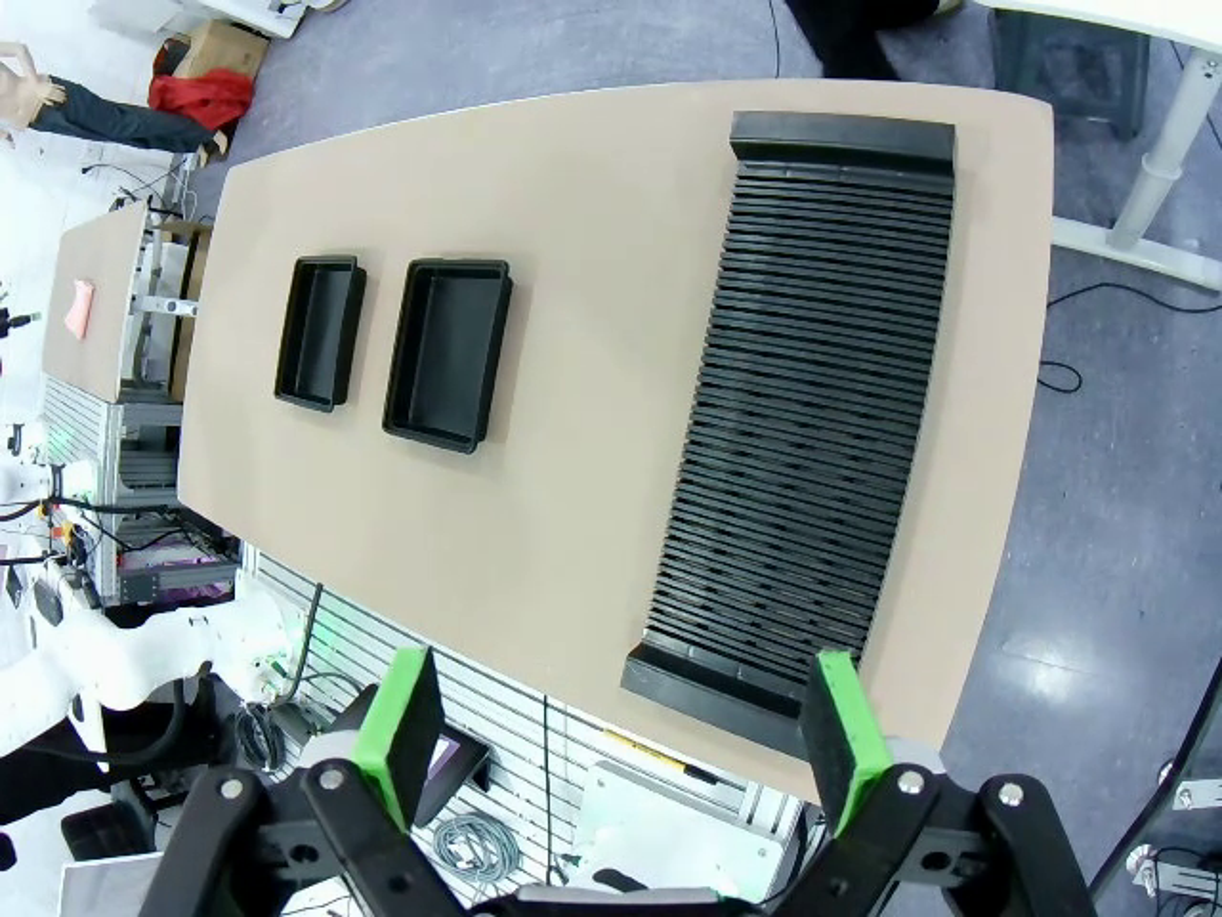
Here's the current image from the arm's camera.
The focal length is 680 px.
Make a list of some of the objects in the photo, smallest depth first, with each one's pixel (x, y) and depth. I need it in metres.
- black slotted rack: [808, 407], 0.496 m
- black plastic tray: [451, 323], 0.706 m
- black plastic tray: [321, 321], 0.822 m
- coiled grey cable: [478, 849], 0.876 m
- dark grey stool: [1110, 85], 0.984 m
- cardboard box: [180, 358], 1.998 m
- cardboard box: [216, 44], 2.362 m
- red cloth: [216, 100], 2.449 m

